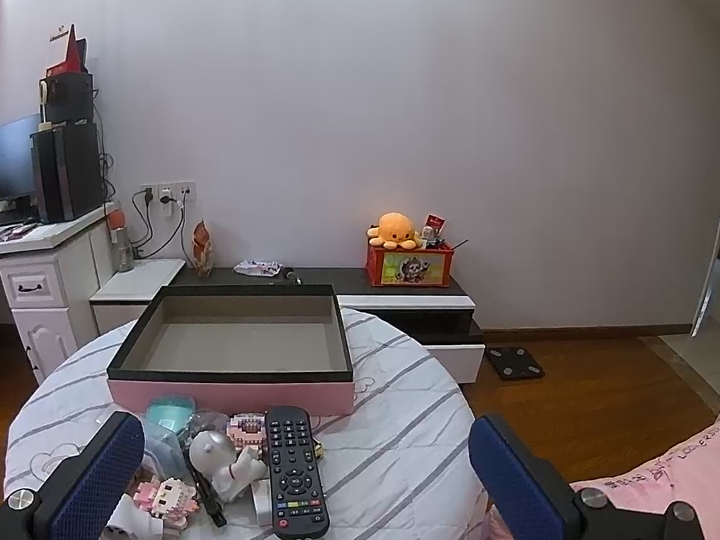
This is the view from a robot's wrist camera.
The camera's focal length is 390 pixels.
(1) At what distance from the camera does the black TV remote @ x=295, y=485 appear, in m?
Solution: Roughly 0.304 m.
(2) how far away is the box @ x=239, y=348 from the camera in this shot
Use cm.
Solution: It's 54.4 cm away.
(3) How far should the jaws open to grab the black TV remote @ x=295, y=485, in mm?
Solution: Best guess: 42 mm.
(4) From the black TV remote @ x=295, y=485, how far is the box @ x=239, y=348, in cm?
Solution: It's about 27.0 cm.
